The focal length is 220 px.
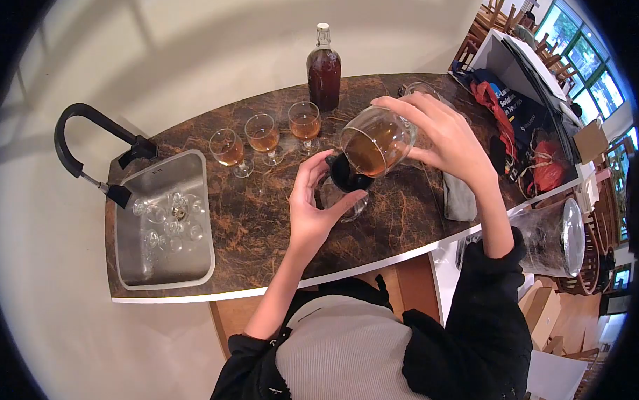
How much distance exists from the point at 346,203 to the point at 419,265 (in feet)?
2.81

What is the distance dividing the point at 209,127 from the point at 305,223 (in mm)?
571

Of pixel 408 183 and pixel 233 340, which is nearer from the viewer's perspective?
pixel 233 340

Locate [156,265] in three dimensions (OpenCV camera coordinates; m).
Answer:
(-0.685, 0.274, 0.684)

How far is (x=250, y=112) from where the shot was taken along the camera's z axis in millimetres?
641

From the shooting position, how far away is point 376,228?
538 millimetres

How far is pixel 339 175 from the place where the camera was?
11.89 inches

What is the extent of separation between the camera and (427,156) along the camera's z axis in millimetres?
248

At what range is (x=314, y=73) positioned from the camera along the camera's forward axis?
0.50 m

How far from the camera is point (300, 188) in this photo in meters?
0.28

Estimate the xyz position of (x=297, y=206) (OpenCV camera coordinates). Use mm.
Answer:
(-28, 9, 278)

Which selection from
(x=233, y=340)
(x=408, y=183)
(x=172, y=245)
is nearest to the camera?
(x=233, y=340)

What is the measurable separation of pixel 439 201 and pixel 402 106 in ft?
1.48

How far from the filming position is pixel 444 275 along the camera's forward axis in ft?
2.44

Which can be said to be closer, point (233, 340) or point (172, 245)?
point (233, 340)

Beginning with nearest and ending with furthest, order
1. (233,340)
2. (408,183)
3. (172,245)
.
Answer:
(233,340) → (408,183) → (172,245)

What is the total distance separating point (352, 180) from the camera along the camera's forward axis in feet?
1.01

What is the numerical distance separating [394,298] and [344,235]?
1069 mm

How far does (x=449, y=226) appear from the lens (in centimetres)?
53.9

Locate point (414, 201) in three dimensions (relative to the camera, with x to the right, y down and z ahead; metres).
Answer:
(0.262, 0.005, 0.556)

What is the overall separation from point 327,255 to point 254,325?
0.26 metres

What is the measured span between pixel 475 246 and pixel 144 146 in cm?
108.1
